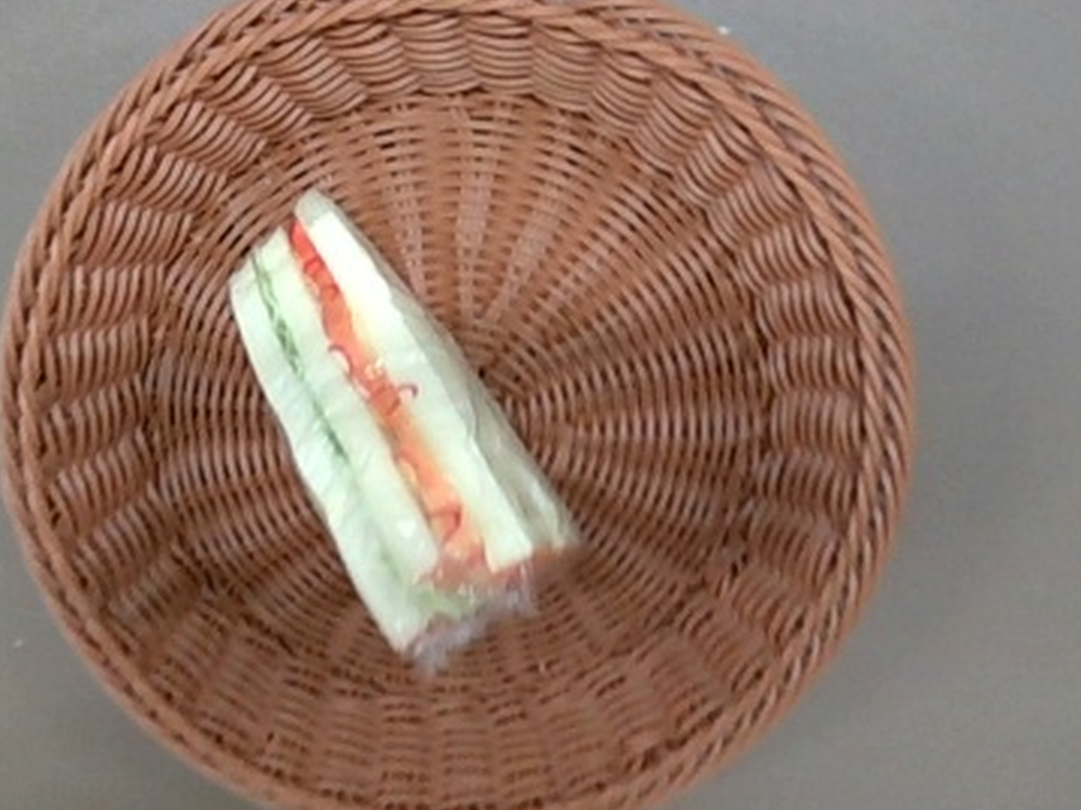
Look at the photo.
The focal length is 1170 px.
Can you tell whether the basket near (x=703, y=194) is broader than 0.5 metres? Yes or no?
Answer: no
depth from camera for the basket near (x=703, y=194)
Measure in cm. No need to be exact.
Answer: Estimated at 39 centimetres.
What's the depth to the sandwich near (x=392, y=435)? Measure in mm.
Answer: Estimated at 326 millimetres.
